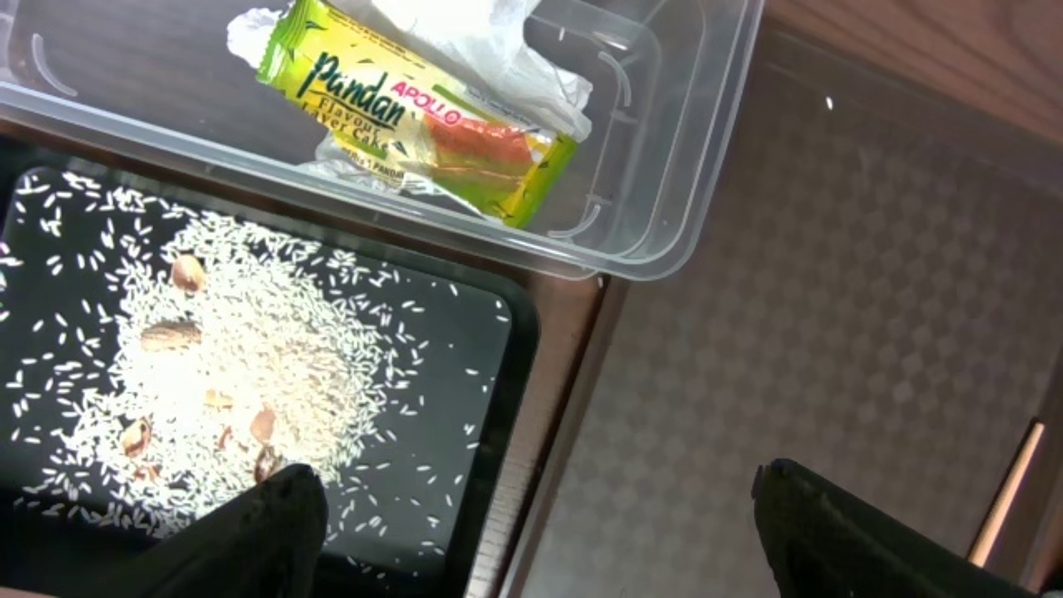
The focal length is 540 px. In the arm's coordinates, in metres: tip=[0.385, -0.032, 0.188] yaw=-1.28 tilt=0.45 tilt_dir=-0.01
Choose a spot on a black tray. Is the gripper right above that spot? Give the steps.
Black tray: pixel (57, 548)
Spot straight below the gripper: (481, 353)
Error right in the image ≈ -0.210 m
Error up in the image ≈ -0.098 m
Image right, in the arm's axes = (cos(yaw), sin(yaw)) = (cos(-1.28), sin(-1.28)) = (0.287, -0.958)
Image up, in the arm's axes = (-sin(yaw), cos(yaw)) = (0.958, 0.287)
Move = error right × image right + error up × image up = -0.210 × (0.287, -0.958) + (-0.098) × (0.958, 0.287) = (-0.154, 0.173) m
Target = tip + move = (0.385, -0.032) + (-0.154, 0.173) = (0.231, 0.141) m
Distance to move = √((-0.154)² + 0.173²) = 0.232 m
Lined up (within 0.02 m)? 0.232 ≥ 0.02, so no
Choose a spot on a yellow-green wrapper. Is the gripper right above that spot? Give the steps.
Yellow-green wrapper: pixel (411, 122)
Spot straight below the gripper: (481, 353)
Error right in the image ≈ -0.035 m
Error up in the image ≈ 0.111 m
Image right, in the arm's axes = (cos(yaw), sin(yaw)) = (cos(-1.28), sin(-1.28)) = (0.287, -0.958)
Image up, in the arm's axes = (-sin(yaw), cos(yaw)) = (0.958, 0.287)
Move = error right × image right + error up × image up = -0.035 × (0.287, -0.958) + 0.111 × (0.958, 0.287) = (0.096, 0.065) m
Target = tip + move = (0.385, -0.032) + (0.096, 0.065) = (0.481, 0.033) m
Distance to move = √(0.096² + 0.065²) = 0.116 m
Lined up (within 0.02 m)? 0.116 ≥ 0.02, so no
